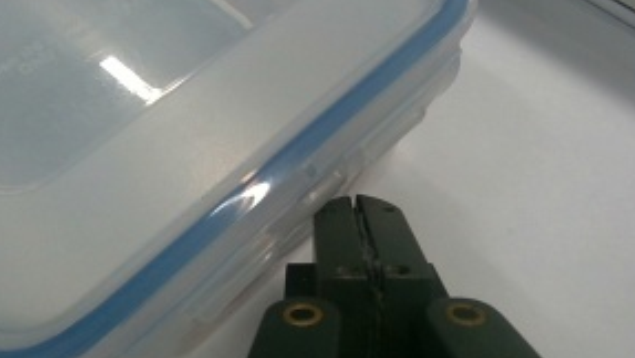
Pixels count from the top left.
[request] How far away from the viewer does the lid seen at (180, 111) sit? Round it.
[reply] Approximately 7 in
[request] What's the distance to point (498, 303) from the camera position? Round it.
[reply] Approximately 6 in
[request] From where this photo was taken, how far away is point (576, 60)? Round it.
[reply] Approximately 8 in
[request] More than 10 in between the camera and point (69, 107)?
[reply] No
[request] Tell me if point (408, 295) is farther away than point (74, 27).
[reply] No
[request] is the camera less than 3 in away from point (43, 233)
[reply] No
[request] Work out how far the lid seen at (180, 111) is from point (74, 27). Round it.
[reply] Approximately 2 in
